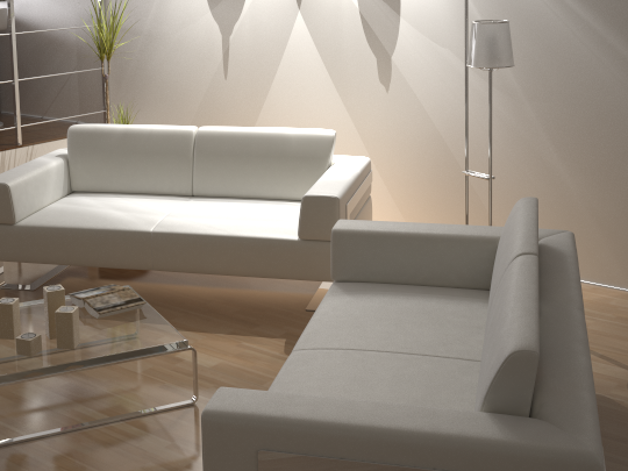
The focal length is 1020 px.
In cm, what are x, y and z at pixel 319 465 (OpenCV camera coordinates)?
(1, 51, 242)

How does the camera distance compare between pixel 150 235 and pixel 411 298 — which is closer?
pixel 411 298

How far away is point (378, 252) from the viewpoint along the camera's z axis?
3928mm

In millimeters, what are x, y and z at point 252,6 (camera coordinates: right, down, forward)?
(-362, -1367, 5980)

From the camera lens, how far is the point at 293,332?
453 centimetres

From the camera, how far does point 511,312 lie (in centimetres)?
265

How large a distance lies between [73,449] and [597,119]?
2.84 metres

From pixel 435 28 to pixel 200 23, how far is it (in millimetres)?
1684

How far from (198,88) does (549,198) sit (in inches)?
94.0

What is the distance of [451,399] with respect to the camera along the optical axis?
2948 millimetres

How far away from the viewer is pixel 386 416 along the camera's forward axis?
2.43m

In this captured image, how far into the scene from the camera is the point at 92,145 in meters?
5.34

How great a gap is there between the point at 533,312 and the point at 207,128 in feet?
9.64

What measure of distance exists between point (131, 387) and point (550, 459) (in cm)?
207

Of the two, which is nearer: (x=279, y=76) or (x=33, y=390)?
(x=33, y=390)

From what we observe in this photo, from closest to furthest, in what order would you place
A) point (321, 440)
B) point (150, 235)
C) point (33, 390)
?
point (321, 440)
point (33, 390)
point (150, 235)

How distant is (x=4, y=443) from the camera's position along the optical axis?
3.53 metres

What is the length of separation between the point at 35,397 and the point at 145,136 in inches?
70.4

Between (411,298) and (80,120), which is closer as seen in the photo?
(411,298)

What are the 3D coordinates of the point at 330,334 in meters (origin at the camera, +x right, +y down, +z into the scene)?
(0.05, 0.31, 3.42)

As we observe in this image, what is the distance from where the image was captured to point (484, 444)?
2331 millimetres

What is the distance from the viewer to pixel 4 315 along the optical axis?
3.75 metres

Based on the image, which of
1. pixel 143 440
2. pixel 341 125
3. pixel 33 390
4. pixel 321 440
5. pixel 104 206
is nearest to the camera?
pixel 321 440
